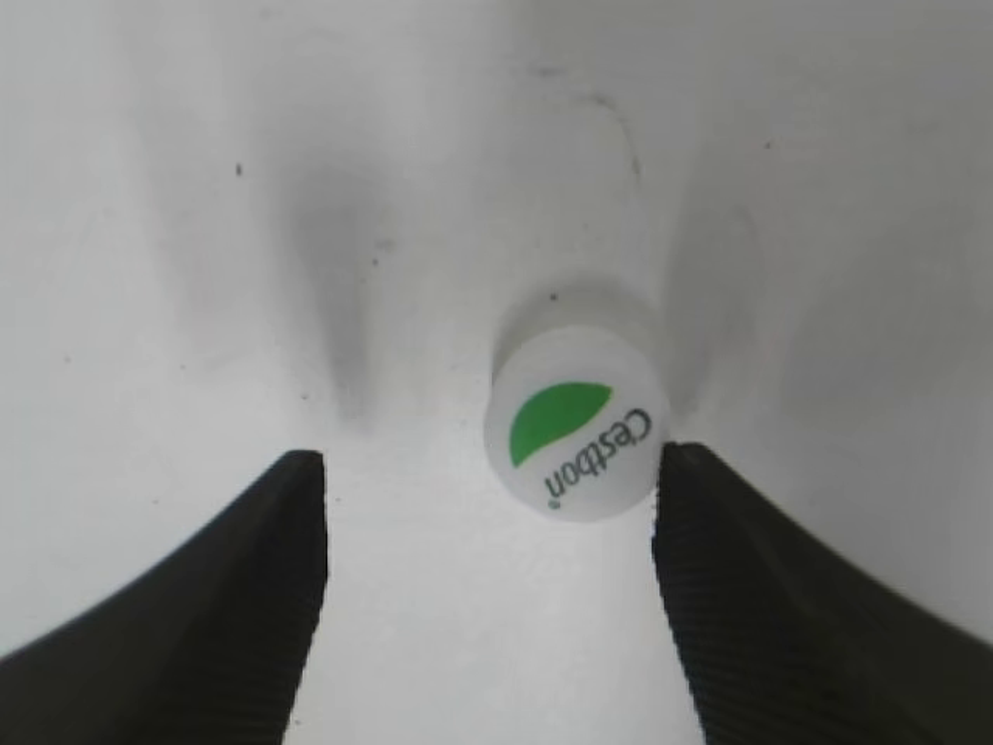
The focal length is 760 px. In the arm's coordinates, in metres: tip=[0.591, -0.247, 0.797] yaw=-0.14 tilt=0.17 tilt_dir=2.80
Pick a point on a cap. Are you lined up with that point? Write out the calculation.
Cap: pixel (577, 421)
Where the gripper would land: (496, 490)
Error right in the image ≈ 0.013 m
Error up in the image ≈ 0.014 m
Image right, in the arm's axes = (cos(yaw), sin(yaw)) = (cos(-0.14), sin(-0.14)) = (0.990, -0.140)
Image up, in the arm's axes = (-sin(yaw), cos(yaw)) = (0.140, 0.990)
Move = error right * image right + error up * image up = 0.013 * (0.990, -0.140) + 0.014 * (0.140, 0.990) = (0.015, 0.012) m
New position = tip + move = (0.591, -0.247) + (0.015, 0.012) = (0.606, -0.235) m
Distance to move = sqrt(0.015^2 + 0.012^2) = 0.019 m
Lined up (within 0.02 m)? 0.019 < 0.02, so yes
